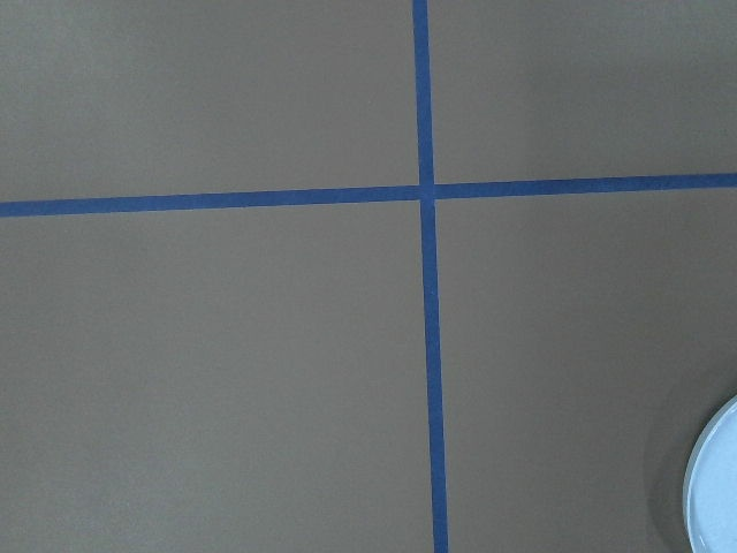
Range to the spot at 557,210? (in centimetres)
About 36.9 centimetres.
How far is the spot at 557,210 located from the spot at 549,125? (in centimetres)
About 5.9 centimetres apart.
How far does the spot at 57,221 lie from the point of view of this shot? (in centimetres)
I'd say 36.9 centimetres.
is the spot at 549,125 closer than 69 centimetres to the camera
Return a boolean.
True
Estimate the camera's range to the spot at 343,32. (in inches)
The depth is 14.4 inches.
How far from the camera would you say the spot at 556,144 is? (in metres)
The camera is 0.368 metres from the spot at 556,144.
